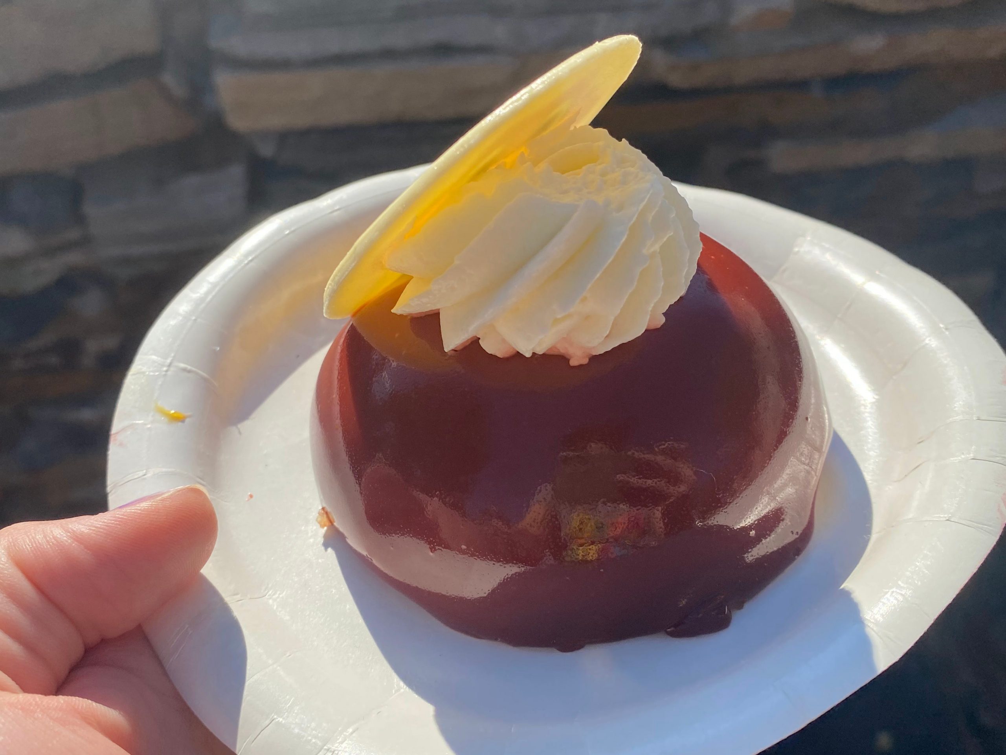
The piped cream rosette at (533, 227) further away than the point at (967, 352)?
No
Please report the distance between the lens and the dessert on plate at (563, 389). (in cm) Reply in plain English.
Seen from the camera, the dessert on plate at (563, 389) lies at a depth of 20.1 cm.
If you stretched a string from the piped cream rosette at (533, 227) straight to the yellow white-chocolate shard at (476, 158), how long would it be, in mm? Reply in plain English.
Straight-line distance, the piped cream rosette at (533, 227) to the yellow white-chocolate shard at (476, 158): 14 mm.
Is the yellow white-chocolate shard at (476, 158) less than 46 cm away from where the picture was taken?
Yes
